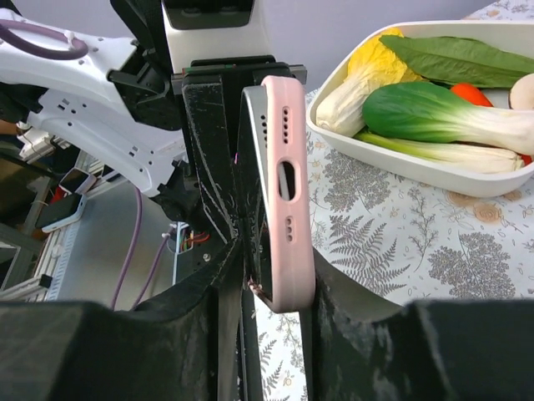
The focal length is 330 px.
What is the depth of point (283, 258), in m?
0.09
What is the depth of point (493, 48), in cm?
48.7
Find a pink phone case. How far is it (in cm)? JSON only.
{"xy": [289, 231], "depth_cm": 9.2}
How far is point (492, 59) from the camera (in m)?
0.48
